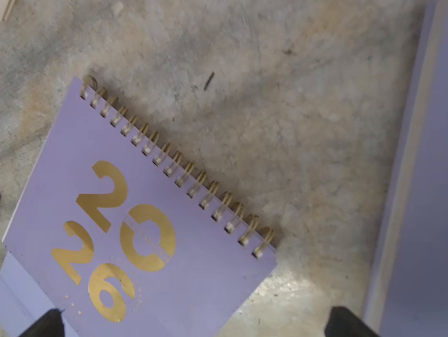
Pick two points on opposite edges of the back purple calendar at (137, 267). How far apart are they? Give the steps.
Real size ≈ 15.2 cm
Edges: (32, 171), (213, 336)
Size in the image = √((213 − 32)² + (336 − 171)²) = 245 px
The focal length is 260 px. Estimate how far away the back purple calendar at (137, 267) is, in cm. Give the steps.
Depth = focal length × real size ÷ size in the image = 260 × 15.2 ÷ 245 = 16.1 cm
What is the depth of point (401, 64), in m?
0.110
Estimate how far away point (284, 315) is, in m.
0.141
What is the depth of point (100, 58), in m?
0.168
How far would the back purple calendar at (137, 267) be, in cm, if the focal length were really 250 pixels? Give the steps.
Depth = focal length × real size ÷ size in the image = 250 × 15.2 ÷ 245 = 15.5 cm
